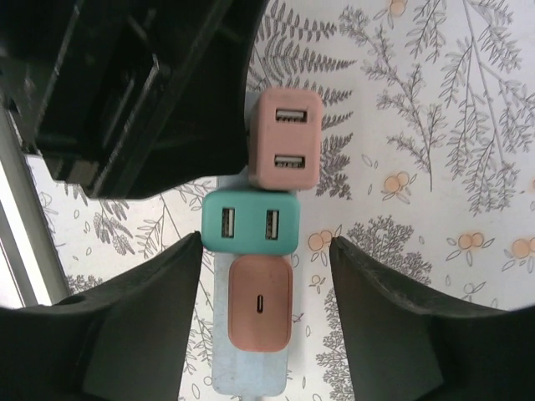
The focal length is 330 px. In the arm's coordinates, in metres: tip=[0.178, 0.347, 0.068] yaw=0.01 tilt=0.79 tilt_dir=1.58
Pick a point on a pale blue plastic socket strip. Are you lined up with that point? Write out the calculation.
Pale blue plastic socket strip: at (251, 371)
Where the gripper would land, going straight down: (265, 241)
Offset right in the image ≈ -0.009 m
Offset up in the image ≈ -0.083 m
Image right, in the arm's axes = (cos(yaw), sin(yaw)) = (cos(0.01), sin(0.01)) = (1.000, 0.010)
Image up, in the arm's axes = (-sin(yaw), cos(yaw)) = (-0.010, 1.000)
Move = offset right × image right + offset up × image up = -0.009 × (1.000, 0.010) + (-0.083) × (-0.010, 1.000) = (-0.008, -0.083) m
Goal = tip + move = (0.178, 0.347) + (-0.008, -0.083) = (0.170, 0.264) m
Distance to move = √((-0.008)² + (-0.083)²) = 0.083 m
Lined up (within 0.02 m)? 0.083 ≥ 0.02, so no
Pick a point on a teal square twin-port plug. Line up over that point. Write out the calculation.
Teal square twin-port plug: at (251, 222)
Where the gripper would land, going straight down: (265, 241)
Offset right in the image ≈ -0.006 m
Offset up in the image ≈ 0.011 m
Image right, in the arm's axes = (cos(yaw), sin(yaw)) = (cos(0.01), sin(0.01)) = (1.000, 0.010)
Image up, in the arm's axes = (-sin(yaw), cos(yaw)) = (-0.010, 1.000)
Move = offset right × image right + offset up × image up = -0.006 × (1.000, 0.010) + 0.011 × (-0.010, 1.000) = (-0.006, 0.011) m
Goal = tip + move = (0.178, 0.347) + (-0.006, 0.011) = (0.172, 0.358) m
Distance to move = √((-0.006)² + 0.011²) = 0.013 m
Lined up already (within 0.02 m)? 0.013 < 0.02, so yes
